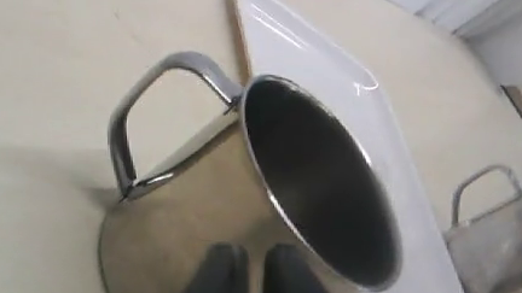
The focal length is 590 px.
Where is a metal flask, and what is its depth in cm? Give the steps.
Position in the image: (297, 189)
Edges: (121, 199), (366, 157)
Size in the image = sqrt((366 - 121)^2 + (199 - 157)^2) = 249 px
True size: about 9.7 cm
Depth = focal length * true size / size in the image = 590 * 9.7 / 249 = 23.0 cm
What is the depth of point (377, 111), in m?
0.516
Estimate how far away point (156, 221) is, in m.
0.200
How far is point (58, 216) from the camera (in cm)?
21.3
